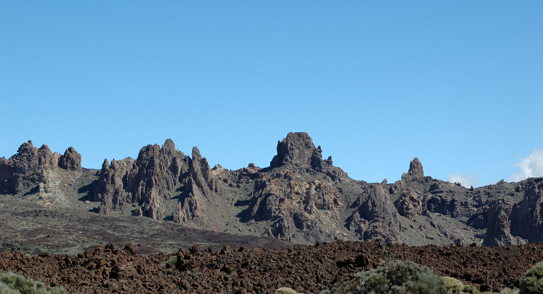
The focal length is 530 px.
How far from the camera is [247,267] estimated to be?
29047 millimetres

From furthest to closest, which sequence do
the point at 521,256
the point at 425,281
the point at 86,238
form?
the point at 86,238 → the point at 521,256 → the point at 425,281

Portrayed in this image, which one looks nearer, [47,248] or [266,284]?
[266,284]

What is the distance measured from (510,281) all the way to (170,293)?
54.1ft

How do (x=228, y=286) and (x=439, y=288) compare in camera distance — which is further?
(x=228, y=286)

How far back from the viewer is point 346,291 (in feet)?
70.0

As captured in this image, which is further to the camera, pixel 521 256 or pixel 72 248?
pixel 72 248

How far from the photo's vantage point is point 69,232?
78.1m

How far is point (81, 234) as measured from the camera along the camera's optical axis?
260 feet

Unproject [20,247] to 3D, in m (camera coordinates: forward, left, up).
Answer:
(60.59, 28.85, -11.59)

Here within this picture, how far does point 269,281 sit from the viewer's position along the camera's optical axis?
88.9 ft

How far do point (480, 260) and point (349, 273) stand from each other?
847 cm

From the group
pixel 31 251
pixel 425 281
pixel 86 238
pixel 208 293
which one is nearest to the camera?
pixel 425 281

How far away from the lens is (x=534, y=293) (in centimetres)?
2023

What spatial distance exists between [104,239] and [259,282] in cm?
5499

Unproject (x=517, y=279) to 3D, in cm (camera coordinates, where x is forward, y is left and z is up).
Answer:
(2525, -1177, -636)

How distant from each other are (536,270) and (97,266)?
20.4 m

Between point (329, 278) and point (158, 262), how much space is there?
954cm

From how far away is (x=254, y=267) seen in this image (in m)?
29.0

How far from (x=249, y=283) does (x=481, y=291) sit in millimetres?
11043

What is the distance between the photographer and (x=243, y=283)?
86.5 feet

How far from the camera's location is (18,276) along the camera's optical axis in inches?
787

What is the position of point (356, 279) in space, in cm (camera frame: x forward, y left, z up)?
(2173, -348, -548)
